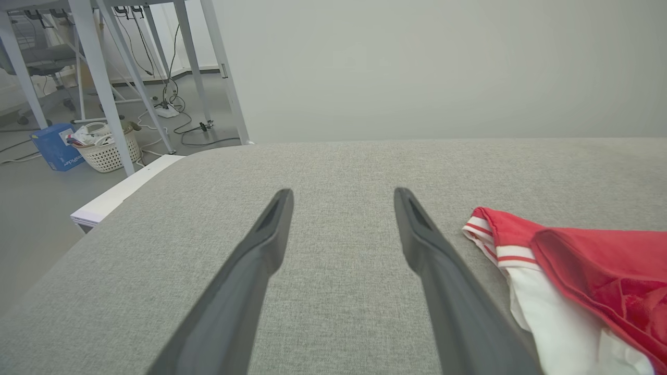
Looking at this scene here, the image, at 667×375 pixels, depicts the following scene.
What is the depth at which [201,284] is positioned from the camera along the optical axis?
0.724ft

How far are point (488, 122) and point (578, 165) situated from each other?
0.319 meters

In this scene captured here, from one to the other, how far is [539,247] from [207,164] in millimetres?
431

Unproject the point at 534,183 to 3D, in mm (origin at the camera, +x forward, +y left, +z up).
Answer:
(295, -237, -6)

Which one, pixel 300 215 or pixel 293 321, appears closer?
pixel 293 321

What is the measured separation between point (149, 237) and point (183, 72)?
297.0 centimetres

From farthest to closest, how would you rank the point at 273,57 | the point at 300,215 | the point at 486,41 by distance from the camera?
the point at 273,57 → the point at 486,41 → the point at 300,215

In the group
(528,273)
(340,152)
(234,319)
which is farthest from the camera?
(340,152)

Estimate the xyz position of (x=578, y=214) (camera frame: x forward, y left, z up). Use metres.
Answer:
(0.248, -0.247, -0.036)

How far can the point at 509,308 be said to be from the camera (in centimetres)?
18.2

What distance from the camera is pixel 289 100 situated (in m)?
0.658

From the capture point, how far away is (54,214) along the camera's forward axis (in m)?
0.980

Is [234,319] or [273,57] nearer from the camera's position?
[234,319]

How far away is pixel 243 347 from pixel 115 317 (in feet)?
0.735

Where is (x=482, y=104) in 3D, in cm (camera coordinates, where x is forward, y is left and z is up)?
(59.4, -35.2, 17.4)

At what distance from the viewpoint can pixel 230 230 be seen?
27.1cm

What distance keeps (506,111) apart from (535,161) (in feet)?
1.043

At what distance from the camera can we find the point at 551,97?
0.563 meters

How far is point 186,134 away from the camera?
4.890ft

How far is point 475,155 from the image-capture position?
360 millimetres

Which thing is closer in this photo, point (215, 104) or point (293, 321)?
point (293, 321)

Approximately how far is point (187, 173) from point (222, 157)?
0.061m

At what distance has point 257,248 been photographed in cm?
7.4
